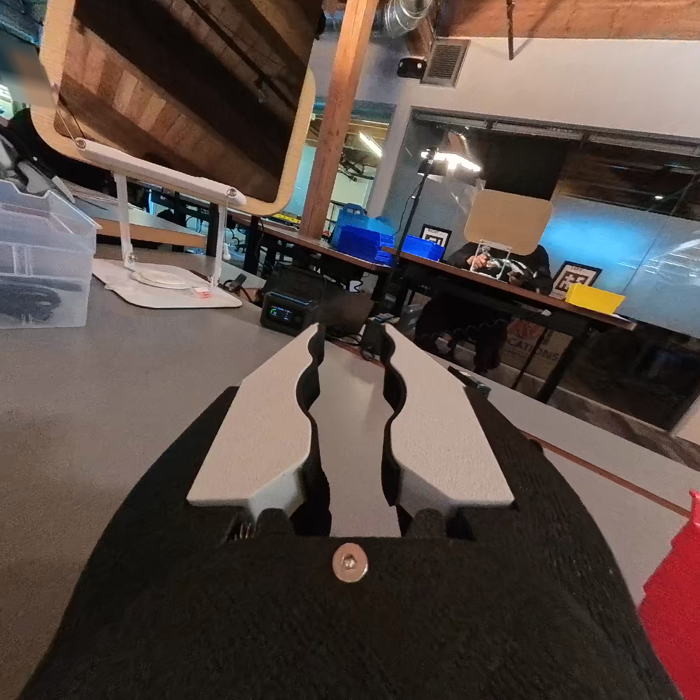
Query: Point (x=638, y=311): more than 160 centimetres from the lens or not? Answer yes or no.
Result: yes
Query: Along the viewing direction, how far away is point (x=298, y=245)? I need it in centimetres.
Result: about 207.4 centimetres
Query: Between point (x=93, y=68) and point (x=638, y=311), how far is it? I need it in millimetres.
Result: about 4046 millimetres
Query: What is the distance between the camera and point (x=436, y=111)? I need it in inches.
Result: about 134.8 inches
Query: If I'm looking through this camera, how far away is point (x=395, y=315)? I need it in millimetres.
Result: about 2128 millimetres
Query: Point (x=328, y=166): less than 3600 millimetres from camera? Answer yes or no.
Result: yes
